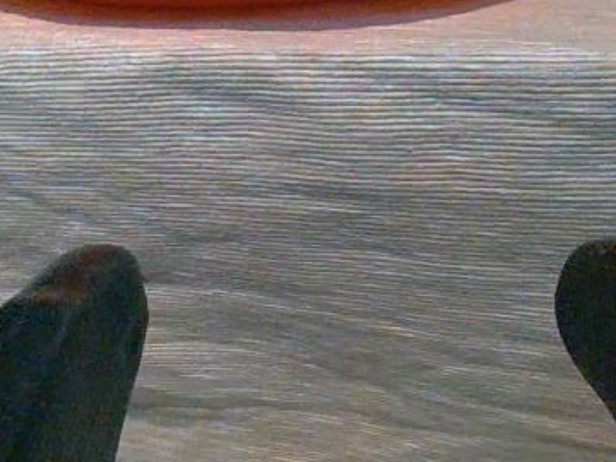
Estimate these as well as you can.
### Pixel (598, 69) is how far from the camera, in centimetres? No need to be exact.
Approximately 14 centimetres.

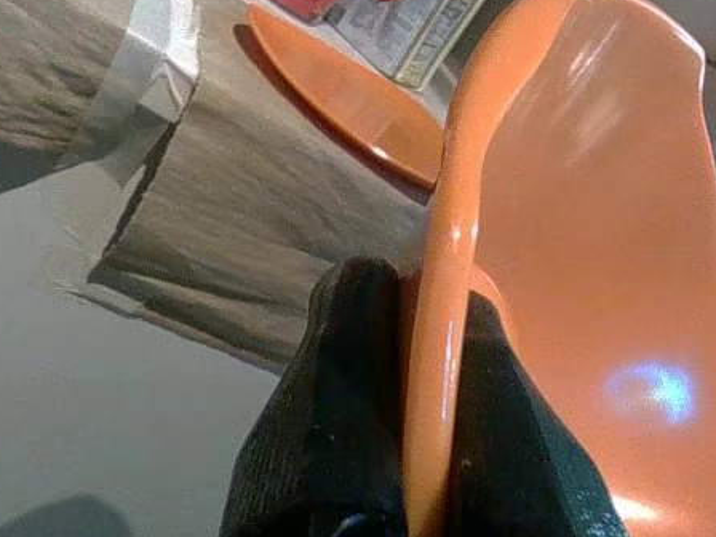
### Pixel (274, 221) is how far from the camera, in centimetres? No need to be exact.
Approximately 43 centimetres.

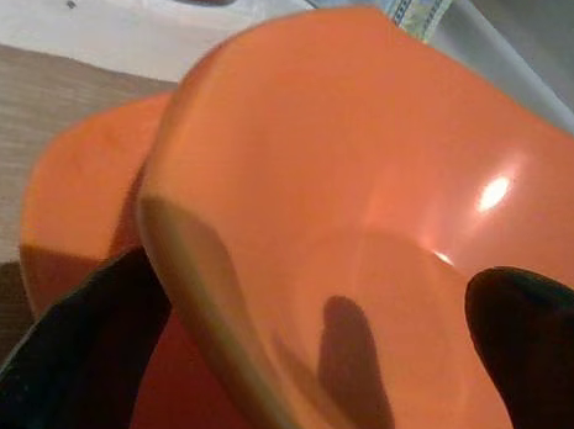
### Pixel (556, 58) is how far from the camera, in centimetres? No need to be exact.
Approximately 36 centimetres.

